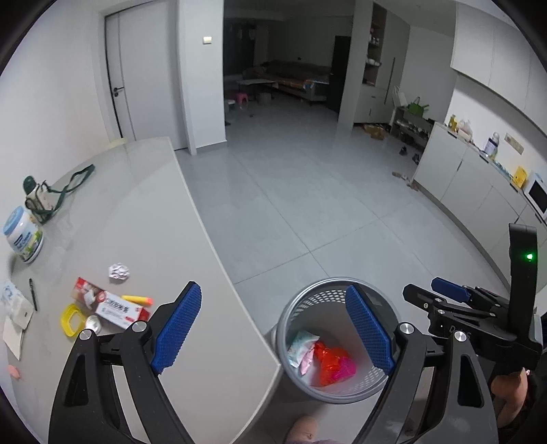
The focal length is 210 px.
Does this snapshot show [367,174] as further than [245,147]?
No

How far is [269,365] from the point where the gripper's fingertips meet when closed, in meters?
0.24

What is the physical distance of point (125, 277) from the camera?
35.5cm

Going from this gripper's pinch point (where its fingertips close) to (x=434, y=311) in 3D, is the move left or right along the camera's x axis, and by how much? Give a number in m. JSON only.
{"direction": "right", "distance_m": 0.133}

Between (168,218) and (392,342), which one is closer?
(392,342)

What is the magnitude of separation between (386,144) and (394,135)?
27.25 inches

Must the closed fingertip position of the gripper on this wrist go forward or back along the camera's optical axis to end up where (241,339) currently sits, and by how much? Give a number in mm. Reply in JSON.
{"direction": "forward", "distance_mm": 179}

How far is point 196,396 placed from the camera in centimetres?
23.4

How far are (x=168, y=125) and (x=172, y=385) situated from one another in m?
2.53

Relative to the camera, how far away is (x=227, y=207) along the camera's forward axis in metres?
1.60

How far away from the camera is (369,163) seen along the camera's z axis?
2282mm

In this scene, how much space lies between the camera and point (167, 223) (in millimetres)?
474

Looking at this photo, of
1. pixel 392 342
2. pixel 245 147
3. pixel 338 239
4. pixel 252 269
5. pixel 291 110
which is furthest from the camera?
pixel 291 110

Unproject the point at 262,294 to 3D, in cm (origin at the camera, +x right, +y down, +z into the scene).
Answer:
(-6.7, 36.9, 113.5)

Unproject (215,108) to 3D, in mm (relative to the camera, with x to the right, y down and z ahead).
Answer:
(-625, -1293, 1933)

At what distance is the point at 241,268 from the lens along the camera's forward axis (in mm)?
1244

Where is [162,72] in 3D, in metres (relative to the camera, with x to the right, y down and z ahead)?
(-1.179, -1.651, 1.523)

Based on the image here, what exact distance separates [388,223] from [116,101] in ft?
9.88

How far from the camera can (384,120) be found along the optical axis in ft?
10.50

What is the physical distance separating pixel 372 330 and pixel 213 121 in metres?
2.42

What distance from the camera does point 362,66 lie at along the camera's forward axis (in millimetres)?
2221

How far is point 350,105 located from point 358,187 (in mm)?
1900

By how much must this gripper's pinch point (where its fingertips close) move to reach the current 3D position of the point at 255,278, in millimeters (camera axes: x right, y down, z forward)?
(-109, 259, 1071)

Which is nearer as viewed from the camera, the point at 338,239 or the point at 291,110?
the point at 338,239

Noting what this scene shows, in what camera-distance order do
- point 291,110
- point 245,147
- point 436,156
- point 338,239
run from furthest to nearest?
point 291,110
point 245,147
point 436,156
point 338,239

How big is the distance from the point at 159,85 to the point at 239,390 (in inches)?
100.13

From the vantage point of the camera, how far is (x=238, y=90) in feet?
13.03
